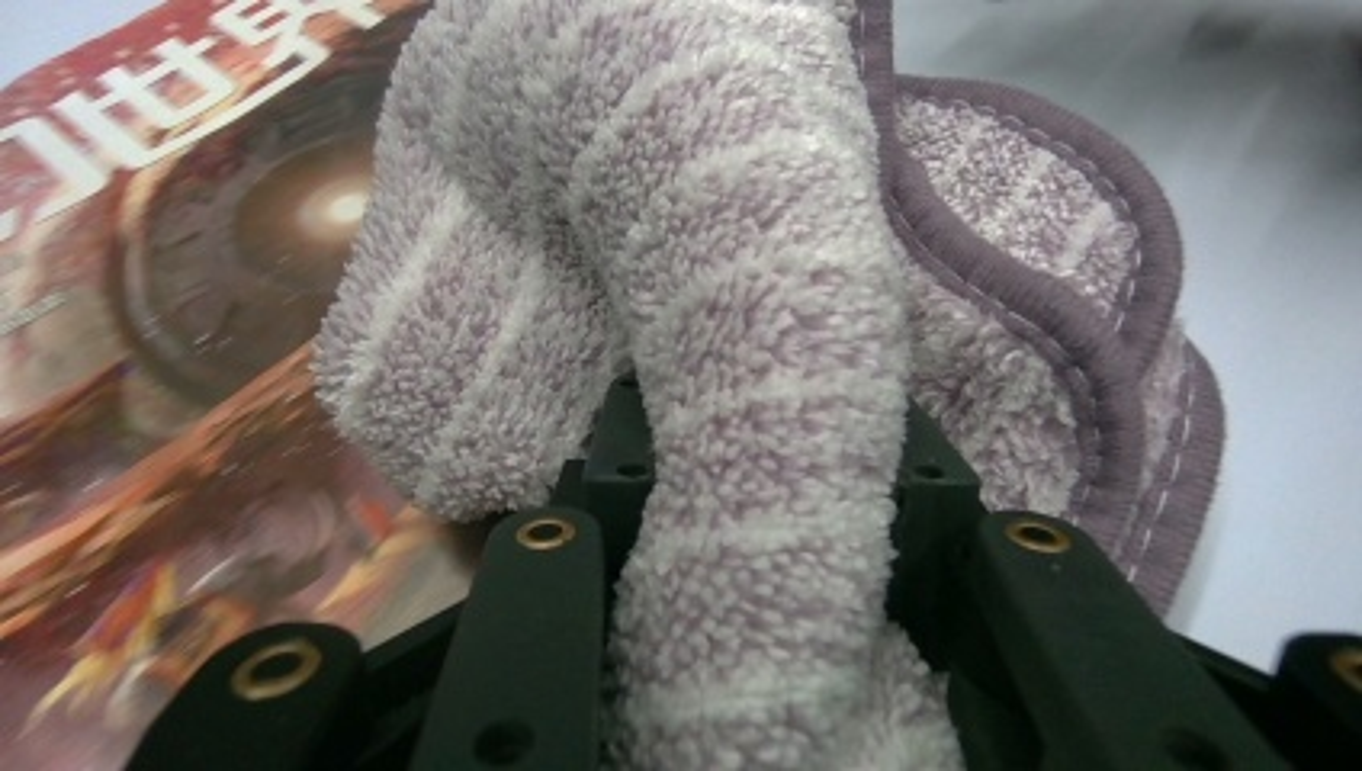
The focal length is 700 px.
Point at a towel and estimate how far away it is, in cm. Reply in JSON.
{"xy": [669, 203], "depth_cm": 6.8}
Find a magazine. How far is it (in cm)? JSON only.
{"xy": [207, 522], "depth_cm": 11.3}
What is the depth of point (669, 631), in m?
0.06
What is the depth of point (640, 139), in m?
0.07
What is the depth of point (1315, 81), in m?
0.19
